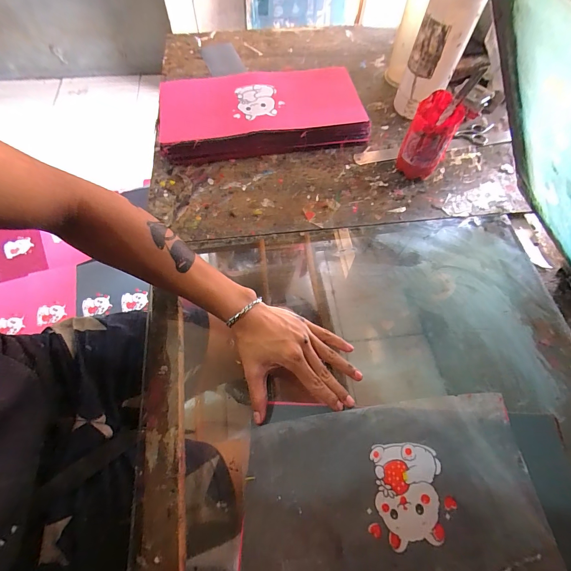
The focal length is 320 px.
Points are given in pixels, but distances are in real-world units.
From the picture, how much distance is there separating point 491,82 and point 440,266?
452mm

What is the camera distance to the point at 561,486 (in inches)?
13.50

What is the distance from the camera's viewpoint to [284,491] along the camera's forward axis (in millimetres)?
333

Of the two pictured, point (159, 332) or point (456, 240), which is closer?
point (159, 332)

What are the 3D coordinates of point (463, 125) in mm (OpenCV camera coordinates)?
(339, -304, 601)

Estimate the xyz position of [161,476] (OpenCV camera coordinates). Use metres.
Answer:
(-0.137, 0.211, 0.348)

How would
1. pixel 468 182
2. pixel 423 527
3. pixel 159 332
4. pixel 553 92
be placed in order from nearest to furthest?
pixel 553 92
pixel 423 527
pixel 159 332
pixel 468 182

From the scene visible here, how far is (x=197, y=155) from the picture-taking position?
553 mm

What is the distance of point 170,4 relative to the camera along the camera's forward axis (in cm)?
133.3

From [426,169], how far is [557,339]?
12.21 inches

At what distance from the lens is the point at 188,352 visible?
0.498 meters

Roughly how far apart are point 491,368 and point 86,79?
6.907ft

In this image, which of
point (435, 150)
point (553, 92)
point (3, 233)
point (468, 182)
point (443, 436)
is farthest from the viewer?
point (3, 233)

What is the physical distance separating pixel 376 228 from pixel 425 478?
1.121 feet

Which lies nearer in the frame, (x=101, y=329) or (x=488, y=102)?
(x=101, y=329)

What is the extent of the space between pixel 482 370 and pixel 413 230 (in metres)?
0.226

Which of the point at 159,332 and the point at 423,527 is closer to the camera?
the point at 423,527

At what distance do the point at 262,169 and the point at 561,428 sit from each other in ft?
1.812

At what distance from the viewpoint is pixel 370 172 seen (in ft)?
1.811

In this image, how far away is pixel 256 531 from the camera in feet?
1.045

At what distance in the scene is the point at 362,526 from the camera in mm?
322

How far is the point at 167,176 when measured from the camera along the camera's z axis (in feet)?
1.764

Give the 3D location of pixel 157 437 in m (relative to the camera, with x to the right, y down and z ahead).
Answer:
(-0.149, 0.176, 0.367)
